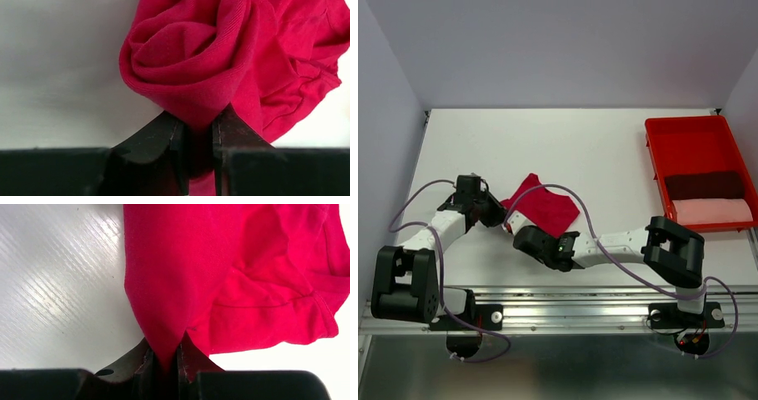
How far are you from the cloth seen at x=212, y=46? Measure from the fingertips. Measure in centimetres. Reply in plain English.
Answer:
The gap between the jaw tips and the cloth seen at x=212, y=46 is about 4.4 centimetres.
